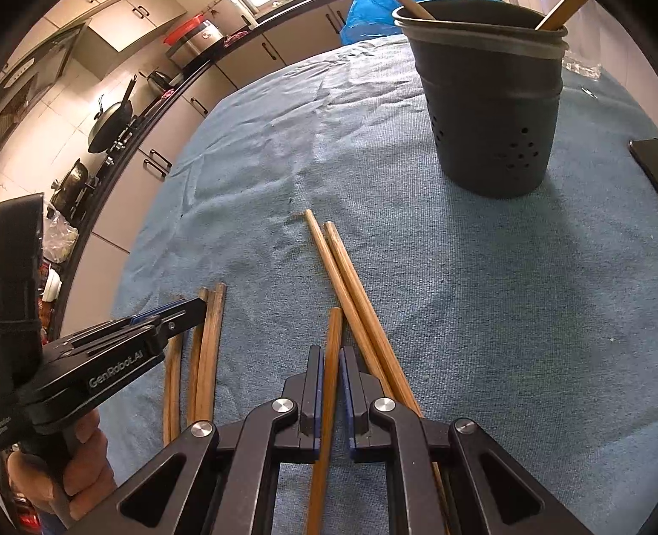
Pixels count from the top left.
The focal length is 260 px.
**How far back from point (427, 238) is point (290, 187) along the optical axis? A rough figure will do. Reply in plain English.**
The depth offset of point (290, 187) relative to point (427, 238) is 6 centimeters.

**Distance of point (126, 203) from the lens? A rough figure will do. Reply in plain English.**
In this image, the depth of point (126, 203) is roughly 76 centimeters.

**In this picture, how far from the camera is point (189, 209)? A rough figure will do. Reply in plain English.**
The range from the camera to point (189, 209) is 27 centimeters.

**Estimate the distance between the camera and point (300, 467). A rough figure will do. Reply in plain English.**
The image puts point (300, 467) at a depth of 11 centimeters.

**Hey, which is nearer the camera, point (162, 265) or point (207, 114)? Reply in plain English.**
Looking at point (162, 265) and point (207, 114), the camera sits closer to point (162, 265).

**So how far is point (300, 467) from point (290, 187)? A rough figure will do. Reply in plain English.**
The real-world distance between point (300, 467) and point (290, 187) is approximately 19 centimeters.

